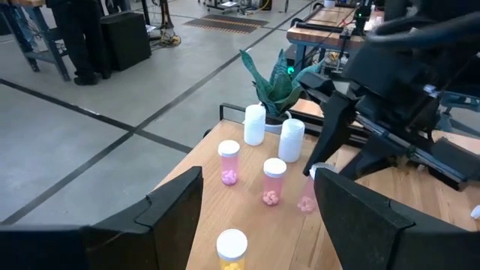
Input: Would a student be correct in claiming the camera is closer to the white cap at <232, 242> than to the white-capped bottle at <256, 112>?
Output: Yes
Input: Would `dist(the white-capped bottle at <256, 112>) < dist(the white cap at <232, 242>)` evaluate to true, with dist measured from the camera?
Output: No
